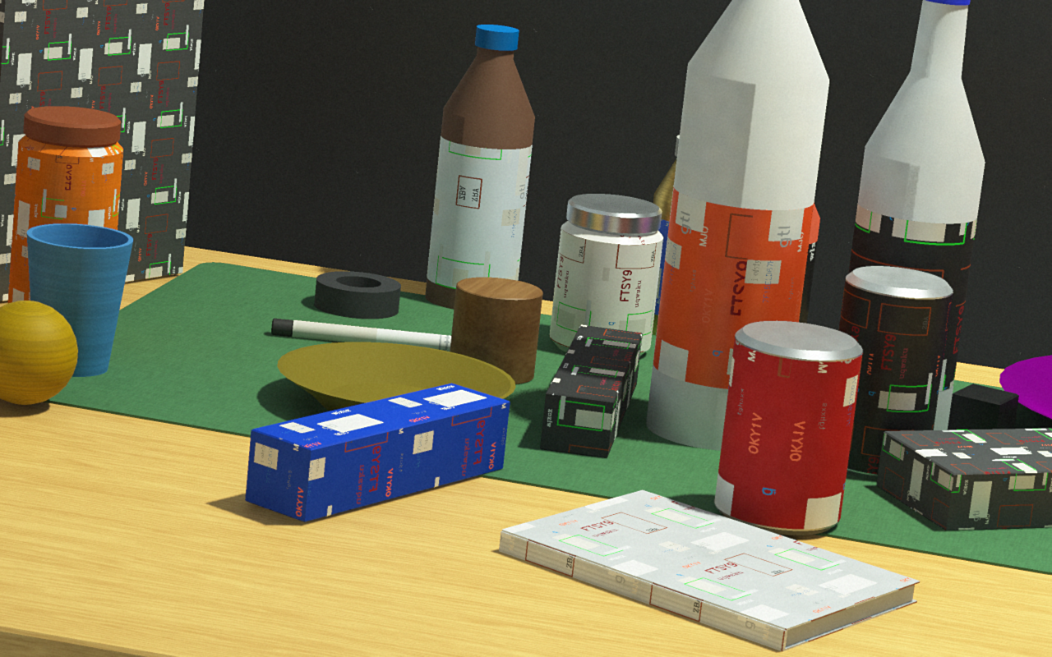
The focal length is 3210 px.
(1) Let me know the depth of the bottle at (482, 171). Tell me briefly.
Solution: The camera is 7.4 feet from the bottle at (482, 171).
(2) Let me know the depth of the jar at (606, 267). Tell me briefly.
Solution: The camera is 7.1 feet from the jar at (606, 267).
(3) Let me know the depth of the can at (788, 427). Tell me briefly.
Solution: The camera is 6.0 feet from the can at (788, 427).
